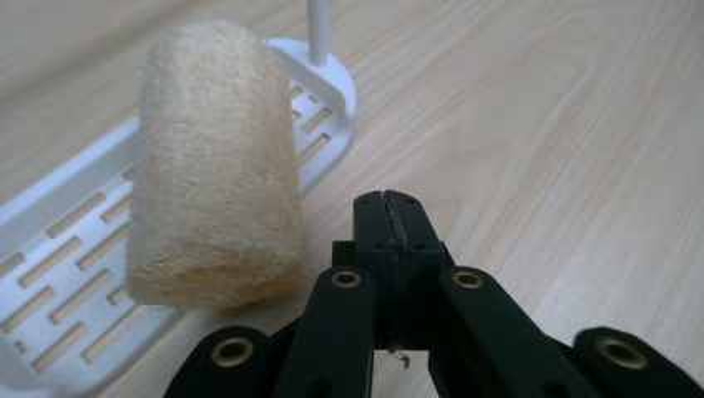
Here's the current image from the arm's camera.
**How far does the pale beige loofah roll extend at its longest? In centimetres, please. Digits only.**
8.8

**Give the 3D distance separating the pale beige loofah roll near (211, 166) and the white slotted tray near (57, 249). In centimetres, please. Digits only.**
8.1

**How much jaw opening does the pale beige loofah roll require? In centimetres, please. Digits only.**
4.4

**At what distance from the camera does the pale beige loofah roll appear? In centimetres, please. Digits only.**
9.2

